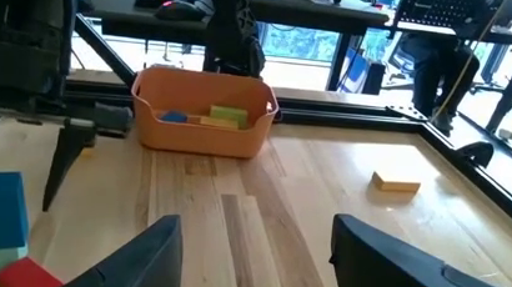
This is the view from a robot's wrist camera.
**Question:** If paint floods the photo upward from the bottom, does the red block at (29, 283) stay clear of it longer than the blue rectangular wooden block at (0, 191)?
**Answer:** no

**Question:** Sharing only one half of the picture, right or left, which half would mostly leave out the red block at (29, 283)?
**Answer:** right

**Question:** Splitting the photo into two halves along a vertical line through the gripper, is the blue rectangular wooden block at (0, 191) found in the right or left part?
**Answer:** left

